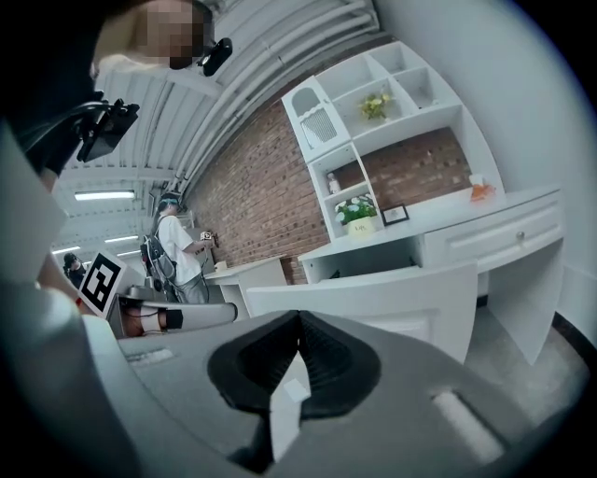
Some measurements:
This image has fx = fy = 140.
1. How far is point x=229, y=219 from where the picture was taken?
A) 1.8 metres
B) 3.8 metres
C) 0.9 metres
A) 1.8 metres
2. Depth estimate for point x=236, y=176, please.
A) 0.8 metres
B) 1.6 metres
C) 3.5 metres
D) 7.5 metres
B) 1.6 metres
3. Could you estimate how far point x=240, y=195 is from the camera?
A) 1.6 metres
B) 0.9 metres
A) 1.6 metres
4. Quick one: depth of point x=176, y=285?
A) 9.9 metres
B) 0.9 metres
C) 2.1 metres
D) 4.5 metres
B) 0.9 metres
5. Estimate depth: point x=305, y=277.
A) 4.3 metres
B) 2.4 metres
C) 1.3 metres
C) 1.3 metres
